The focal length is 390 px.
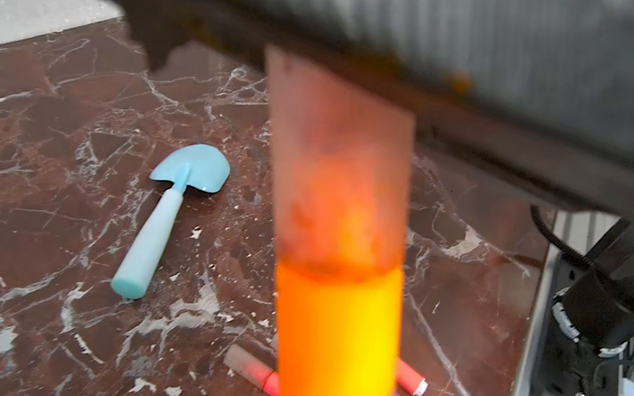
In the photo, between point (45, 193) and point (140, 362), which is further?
point (45, 193)

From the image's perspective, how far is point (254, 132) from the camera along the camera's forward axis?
1.674 feet

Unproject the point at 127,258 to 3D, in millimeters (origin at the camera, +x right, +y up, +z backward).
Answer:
(-152, -47, -318)

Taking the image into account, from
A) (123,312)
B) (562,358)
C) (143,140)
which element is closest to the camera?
(123,312)

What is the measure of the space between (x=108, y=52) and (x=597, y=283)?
0.648 metres

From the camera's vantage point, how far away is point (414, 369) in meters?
0.315

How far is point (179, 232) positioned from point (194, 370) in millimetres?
131

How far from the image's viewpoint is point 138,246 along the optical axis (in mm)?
328

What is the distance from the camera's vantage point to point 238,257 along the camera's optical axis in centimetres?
36.6

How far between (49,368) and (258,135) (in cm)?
31.8

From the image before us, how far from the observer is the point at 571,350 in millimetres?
341

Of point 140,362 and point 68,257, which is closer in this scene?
point 140,362

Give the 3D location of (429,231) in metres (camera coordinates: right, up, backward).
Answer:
(0.130, -0.037, -0.438)

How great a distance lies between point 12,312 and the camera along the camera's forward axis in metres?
0.295

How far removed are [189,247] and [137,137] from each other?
0.169 metres

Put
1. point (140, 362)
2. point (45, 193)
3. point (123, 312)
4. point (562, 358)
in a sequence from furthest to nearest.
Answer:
point (45, 193) → point (562, 358) → point (123, 312) → point (140, 362)

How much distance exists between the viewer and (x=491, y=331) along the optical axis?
355 millimetres

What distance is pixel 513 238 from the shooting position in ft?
1.495

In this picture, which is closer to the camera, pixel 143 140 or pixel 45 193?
pixel 45 193

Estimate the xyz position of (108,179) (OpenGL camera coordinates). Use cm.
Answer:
(-20.9, 1.6, -40.6)

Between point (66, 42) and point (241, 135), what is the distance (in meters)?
0.292

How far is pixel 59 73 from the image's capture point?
1.698 ft

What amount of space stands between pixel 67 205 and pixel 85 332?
13.2 centimetres
